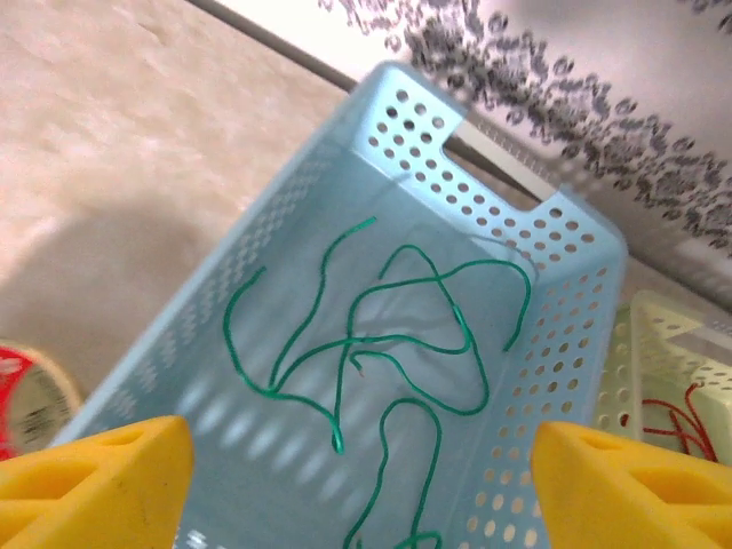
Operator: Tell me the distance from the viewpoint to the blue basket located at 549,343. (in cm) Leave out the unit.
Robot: 30.5
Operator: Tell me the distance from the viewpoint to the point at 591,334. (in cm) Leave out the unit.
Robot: 27.6
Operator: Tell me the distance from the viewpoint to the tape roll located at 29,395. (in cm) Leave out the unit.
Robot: 19.5
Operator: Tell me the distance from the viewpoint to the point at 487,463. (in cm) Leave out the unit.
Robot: 28.2
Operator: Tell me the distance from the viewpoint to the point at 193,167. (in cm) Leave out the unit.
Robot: 30.3
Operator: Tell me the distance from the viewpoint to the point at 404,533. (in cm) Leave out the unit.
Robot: 26.5
